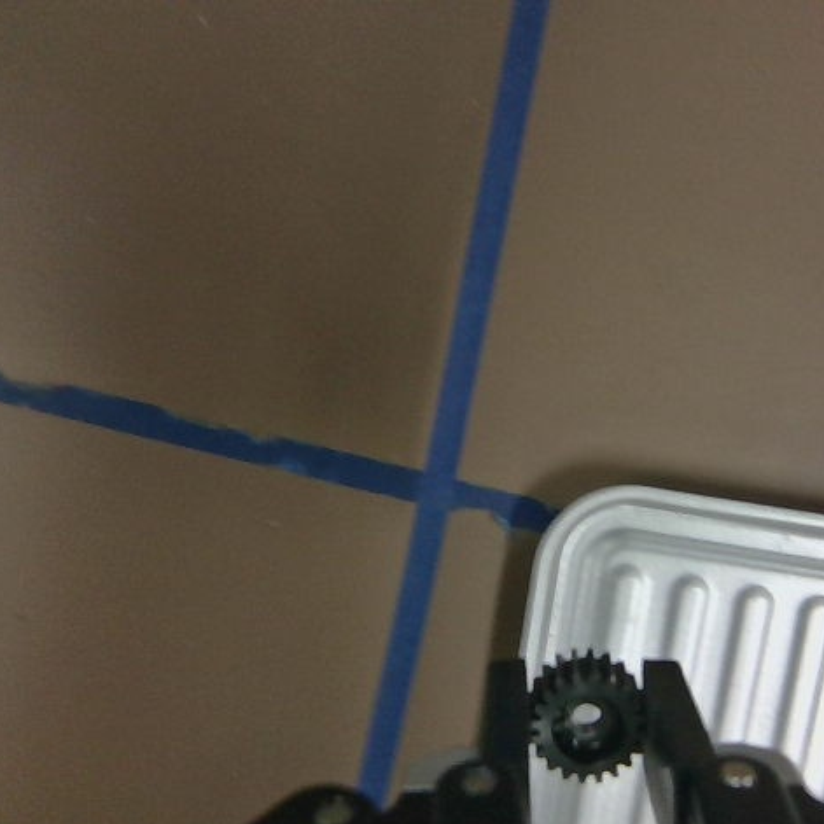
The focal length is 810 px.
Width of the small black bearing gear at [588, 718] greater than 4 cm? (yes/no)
no
